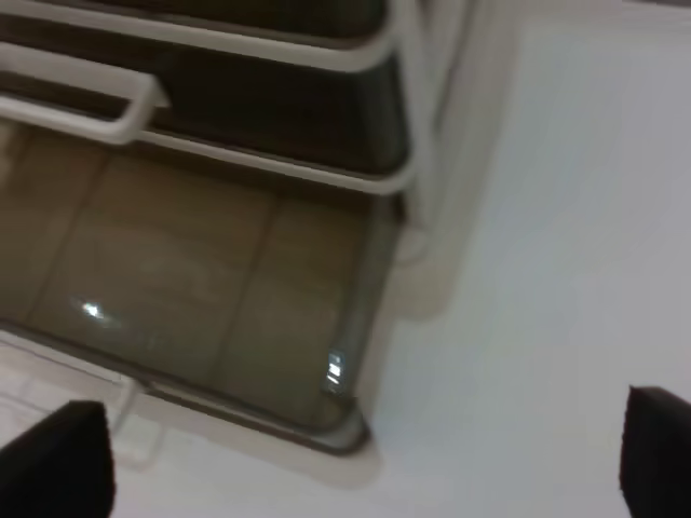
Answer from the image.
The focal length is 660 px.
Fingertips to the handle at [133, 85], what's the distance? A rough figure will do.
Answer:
27 centimeters
